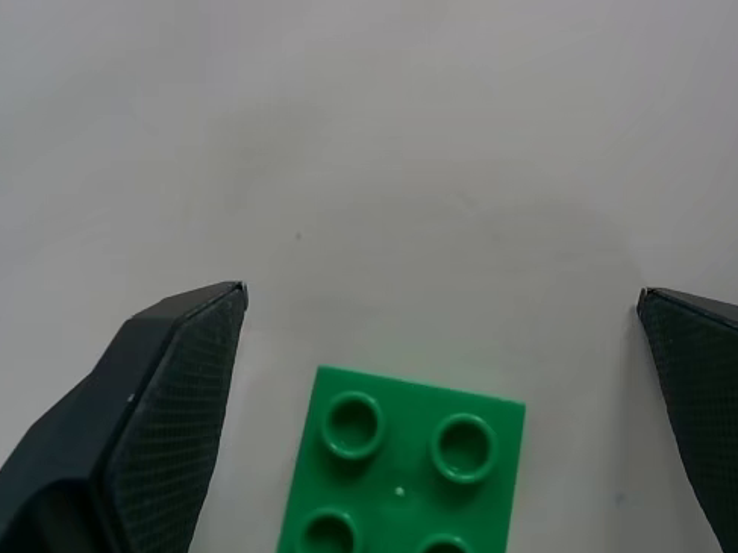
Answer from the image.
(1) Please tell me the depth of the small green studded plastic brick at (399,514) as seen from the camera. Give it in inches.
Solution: 3.2
